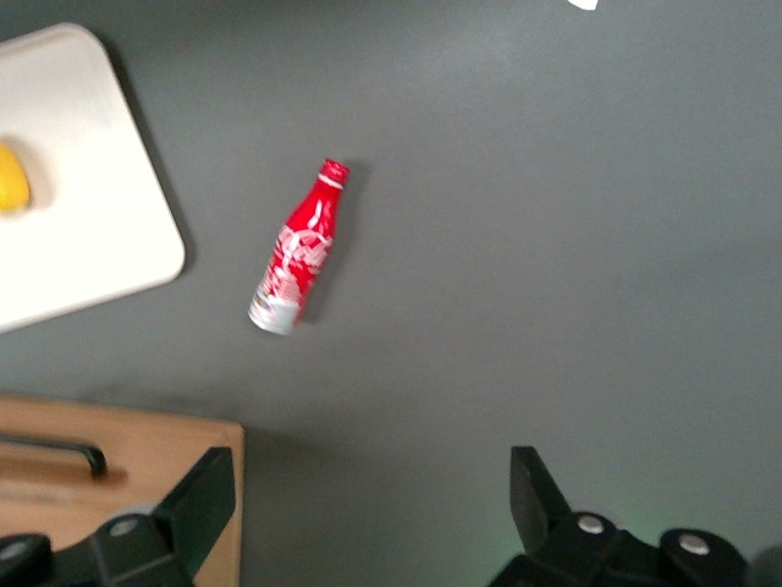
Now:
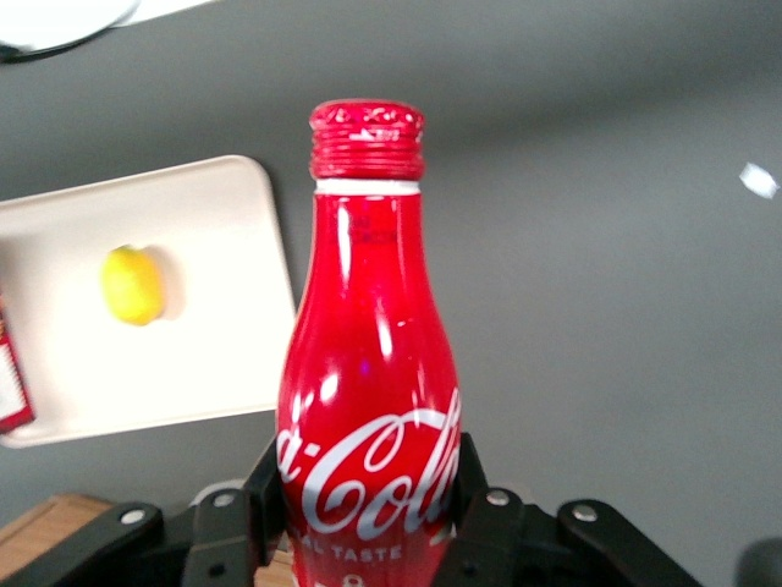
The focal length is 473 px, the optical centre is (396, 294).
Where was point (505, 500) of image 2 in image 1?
on the gripper
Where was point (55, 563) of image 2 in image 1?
on the gripper
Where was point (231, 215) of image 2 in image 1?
[80, 93]
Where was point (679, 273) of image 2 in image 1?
[522, 98]
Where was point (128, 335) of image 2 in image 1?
[4, 230]
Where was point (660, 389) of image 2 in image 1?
[518, 216]
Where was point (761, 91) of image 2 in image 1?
out of view
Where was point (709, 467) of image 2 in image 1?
[572, 286]
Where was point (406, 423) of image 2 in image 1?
moved
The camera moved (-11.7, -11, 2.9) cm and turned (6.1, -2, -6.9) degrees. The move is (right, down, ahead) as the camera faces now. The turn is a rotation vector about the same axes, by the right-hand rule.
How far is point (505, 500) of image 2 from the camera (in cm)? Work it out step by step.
Match in image 1: it moves with the camera, so can't triangulate
Depth by eye: about 10.3 cm
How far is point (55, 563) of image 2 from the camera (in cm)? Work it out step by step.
Match in image 1: it moves with the camera, so can't triangulate
Depth by eye: about 8.7 cm
